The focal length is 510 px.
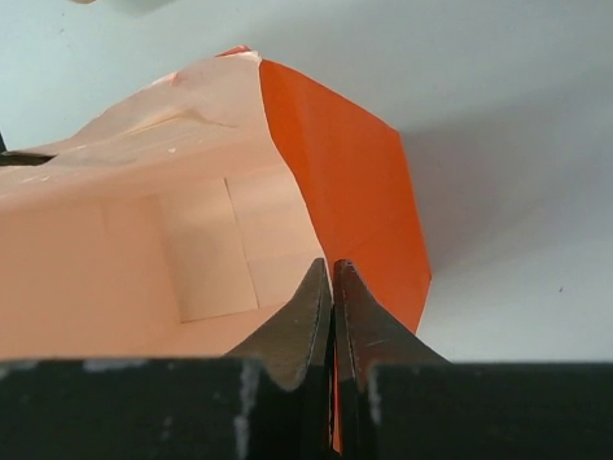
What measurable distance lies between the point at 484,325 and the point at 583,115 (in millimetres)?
159

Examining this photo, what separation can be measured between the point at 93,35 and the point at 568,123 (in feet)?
1.253

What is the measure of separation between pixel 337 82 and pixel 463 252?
0.154 meters

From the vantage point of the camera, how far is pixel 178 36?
40.8 cm

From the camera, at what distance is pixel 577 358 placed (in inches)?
13.33

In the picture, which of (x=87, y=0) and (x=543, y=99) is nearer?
(x=543, y=99)

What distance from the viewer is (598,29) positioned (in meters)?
0.316

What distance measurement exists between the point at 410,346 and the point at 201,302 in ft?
1.113

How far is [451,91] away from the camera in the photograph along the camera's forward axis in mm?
348

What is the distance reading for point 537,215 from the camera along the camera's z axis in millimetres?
339

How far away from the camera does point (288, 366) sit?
0.248 feet

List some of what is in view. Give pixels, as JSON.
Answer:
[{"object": "orange bag", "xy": [351, 174]}]

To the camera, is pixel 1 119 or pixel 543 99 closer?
pixel 543 99

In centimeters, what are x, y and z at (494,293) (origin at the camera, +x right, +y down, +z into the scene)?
(13.3, 4.5, 35.2)

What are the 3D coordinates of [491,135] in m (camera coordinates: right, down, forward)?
(0.129, -0.066, 0.343)

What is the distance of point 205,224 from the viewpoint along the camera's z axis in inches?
15.59

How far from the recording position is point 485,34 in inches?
13.31

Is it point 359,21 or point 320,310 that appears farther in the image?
point 359,21
